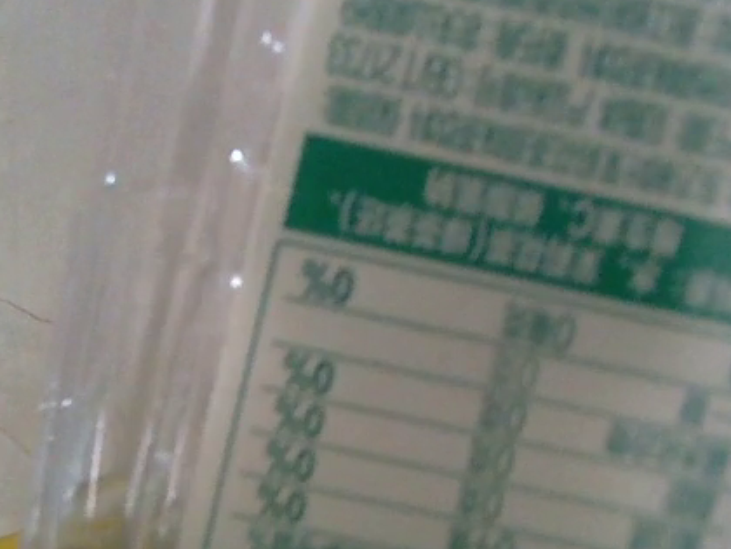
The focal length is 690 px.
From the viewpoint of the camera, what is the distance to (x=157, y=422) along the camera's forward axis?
94 mm

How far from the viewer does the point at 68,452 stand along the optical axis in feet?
0.32

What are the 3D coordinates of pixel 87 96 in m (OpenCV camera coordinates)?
(-0.038, -0.024, 0.093)

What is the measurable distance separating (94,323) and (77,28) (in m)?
0.04

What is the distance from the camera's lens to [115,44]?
9.2 centimetres

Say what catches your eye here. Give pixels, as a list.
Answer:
- green-and-white label [543,307]

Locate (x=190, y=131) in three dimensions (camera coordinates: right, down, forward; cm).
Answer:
(-2.4, -1.9, 9.3)

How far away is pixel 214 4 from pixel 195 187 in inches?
0.96

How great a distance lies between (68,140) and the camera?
0.09 m

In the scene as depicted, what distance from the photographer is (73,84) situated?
0.09 m

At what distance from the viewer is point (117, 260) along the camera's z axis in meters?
0.10

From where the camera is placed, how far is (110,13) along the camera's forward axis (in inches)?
3.62

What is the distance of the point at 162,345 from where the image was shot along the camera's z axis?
0.307ft
